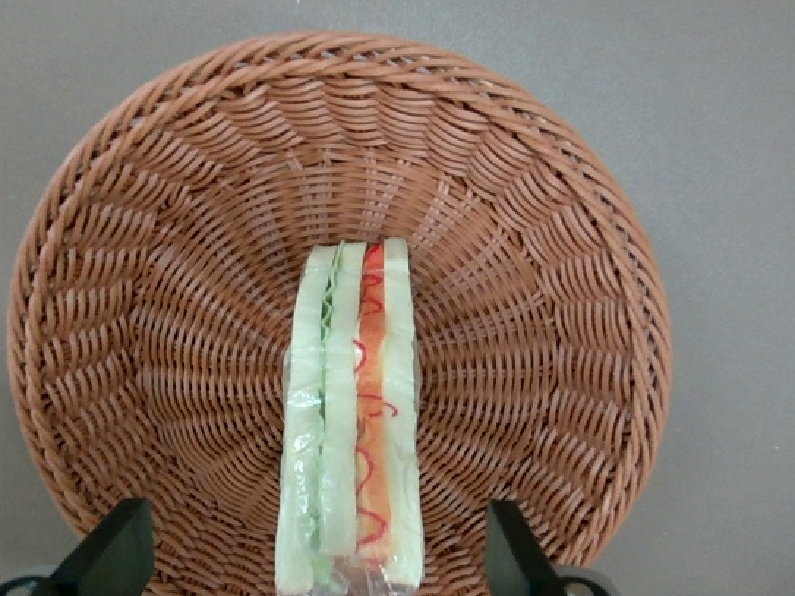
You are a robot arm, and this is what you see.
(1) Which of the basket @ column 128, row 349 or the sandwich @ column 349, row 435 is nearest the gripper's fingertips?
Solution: the sandwich
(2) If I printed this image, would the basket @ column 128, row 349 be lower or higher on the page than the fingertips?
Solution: higher
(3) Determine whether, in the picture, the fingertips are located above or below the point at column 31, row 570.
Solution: above
